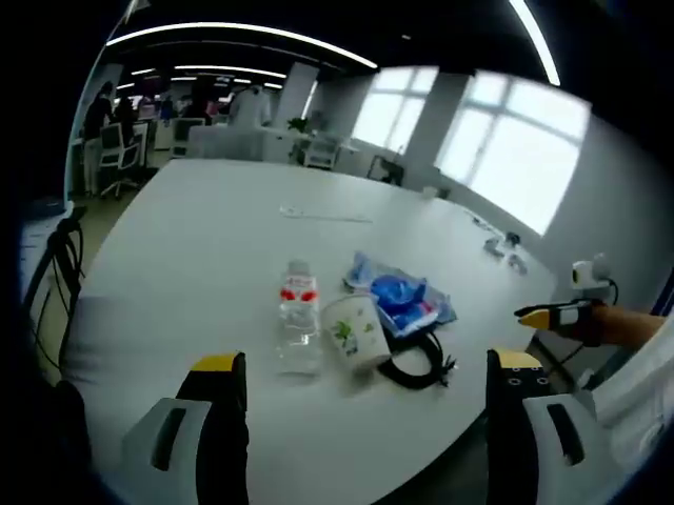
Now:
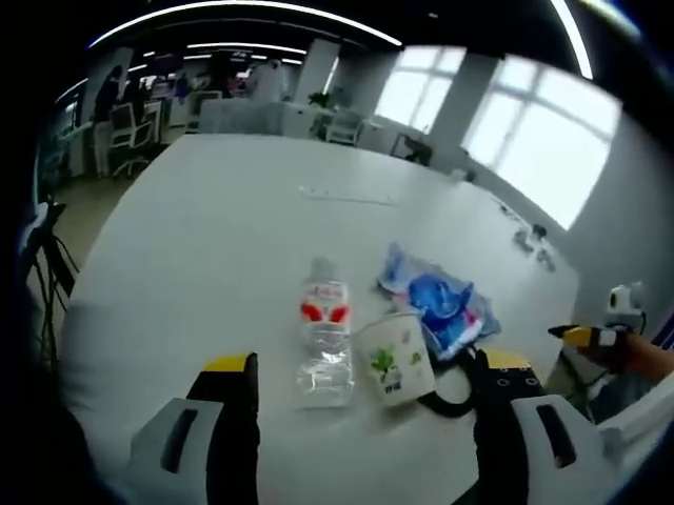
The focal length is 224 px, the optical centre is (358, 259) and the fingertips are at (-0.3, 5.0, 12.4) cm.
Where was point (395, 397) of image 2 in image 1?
[354, 359]
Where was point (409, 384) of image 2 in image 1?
[364, 348]
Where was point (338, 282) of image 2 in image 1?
[309, 276]
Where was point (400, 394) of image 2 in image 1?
[358, 356]
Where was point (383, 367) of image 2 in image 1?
[343, 335]
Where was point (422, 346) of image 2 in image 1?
[375, 320]
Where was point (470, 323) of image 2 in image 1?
[427, 312]
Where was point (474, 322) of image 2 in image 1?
[431, 311]
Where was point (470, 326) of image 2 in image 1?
[427, 314]
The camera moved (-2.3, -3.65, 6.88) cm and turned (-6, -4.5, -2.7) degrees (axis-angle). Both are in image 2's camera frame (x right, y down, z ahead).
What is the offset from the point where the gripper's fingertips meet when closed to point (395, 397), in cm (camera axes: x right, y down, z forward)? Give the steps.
Match in image 1: (354, 359)
Lens distortion: too large to triangulate
Depth by eye ≈ 16.7 cm
Right of the camera ≈ 3.2 cm
Down from the camera ≈ 12.0 cm
Offset = (right, down, depth) − fingertips = (3.2, 12.0, 16.7) − (-0.3, 5.0, 12.4) = (3.5, 7.0, 4.3) cm
Between the fingers? no
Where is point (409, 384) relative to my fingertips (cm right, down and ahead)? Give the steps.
Match in image 1: (364, 348)
Lens distortion: too large to triangulate
Depth by eye ≈ 16.9 cm
Right of the camera ≈ 4.4 cm
Down from the camera ≈ 10.8 cm
Offset = (right, down, depth) − fingertips = (4.4, 10.8, 16.9) − (-0.3, 5.0, 12.4) = (4.7, 5.8, 4.5) cm
Between the fingers? no
